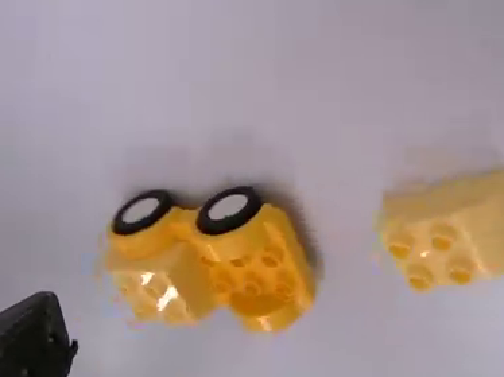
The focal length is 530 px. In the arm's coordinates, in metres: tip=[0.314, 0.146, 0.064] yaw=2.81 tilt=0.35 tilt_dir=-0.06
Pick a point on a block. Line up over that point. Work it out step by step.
Block: at (454, 229)
Spot straight below the gripper: (423, 88)
Error right in the picture: about 0.017 m
Error up in the picture: about -0.042 m
Picture right, in the arm's axes = (cos(yaw), sin(yaw)) = (cos(2.81), sin(2.81)) = (-0.946, 0.326)
Picture up, in the arm's axes = (-sin(yaw), cos(yaw)) = (-0.326, -0.946)
Move = error right * picture right + error up * picture up = 0.017 * (-0.946, 0.326) + (-0.042) * (-0.326, -0.946) = (-0.002, 0.045) m
Goal = tip + move = (0.314, 0.146) + (-0.002, 0.045) = (0.312, 0.191) m
Distance to move = sqrt((-0.002)^2 + 0.045^2) = 0.045 m
Already lined up (within 0.02 m)? 0.045 >= 0.02, so no
